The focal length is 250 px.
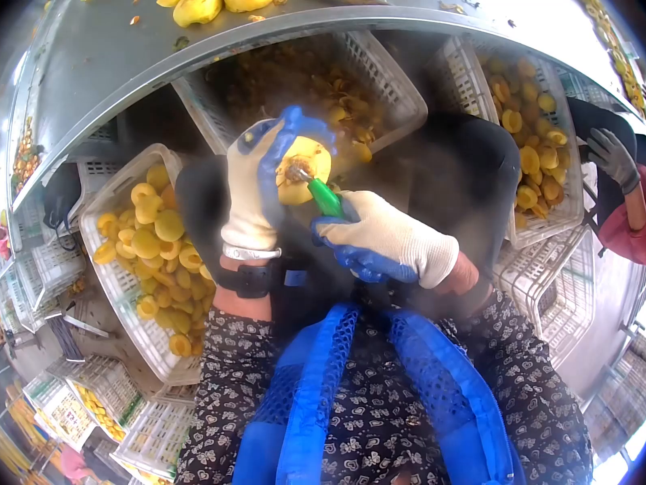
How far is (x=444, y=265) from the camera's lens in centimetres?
19.6

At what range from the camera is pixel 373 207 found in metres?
0.211

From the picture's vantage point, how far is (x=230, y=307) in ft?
0.802

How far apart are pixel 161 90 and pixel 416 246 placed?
0.920 metres

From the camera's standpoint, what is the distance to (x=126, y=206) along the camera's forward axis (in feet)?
1.710

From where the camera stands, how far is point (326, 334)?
209mm

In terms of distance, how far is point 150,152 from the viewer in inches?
14.62

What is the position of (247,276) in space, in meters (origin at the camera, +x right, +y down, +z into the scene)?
(-0.076, 0.035, 0.243)

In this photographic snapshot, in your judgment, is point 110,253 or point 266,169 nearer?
point 266,169

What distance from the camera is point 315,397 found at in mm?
144

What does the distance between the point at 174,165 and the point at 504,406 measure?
1.938ft

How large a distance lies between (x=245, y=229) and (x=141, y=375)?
1197mm

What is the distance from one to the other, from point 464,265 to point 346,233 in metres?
0.114

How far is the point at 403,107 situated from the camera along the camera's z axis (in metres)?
0.416

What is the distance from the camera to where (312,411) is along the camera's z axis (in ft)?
0.431

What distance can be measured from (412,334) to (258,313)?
0.165 metres

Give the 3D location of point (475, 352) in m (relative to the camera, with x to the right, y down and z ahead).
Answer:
(0.175, 0.123, 0.222)

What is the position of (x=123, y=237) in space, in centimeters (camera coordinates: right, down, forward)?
(-44.2, -1.6, 41.9)

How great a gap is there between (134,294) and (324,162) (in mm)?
630
